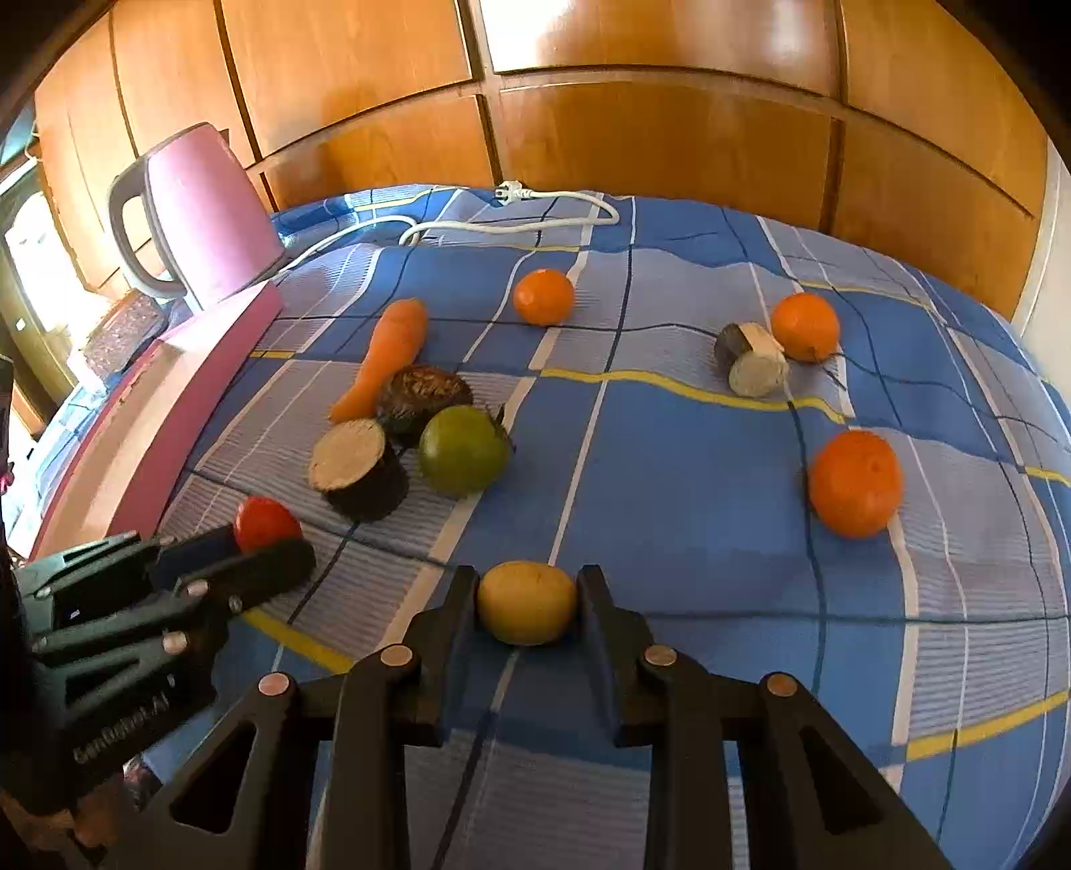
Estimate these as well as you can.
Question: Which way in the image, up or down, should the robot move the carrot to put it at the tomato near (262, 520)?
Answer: down

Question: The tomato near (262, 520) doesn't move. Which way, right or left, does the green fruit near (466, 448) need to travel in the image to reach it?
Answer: left

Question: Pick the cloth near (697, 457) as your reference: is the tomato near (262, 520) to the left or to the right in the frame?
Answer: left

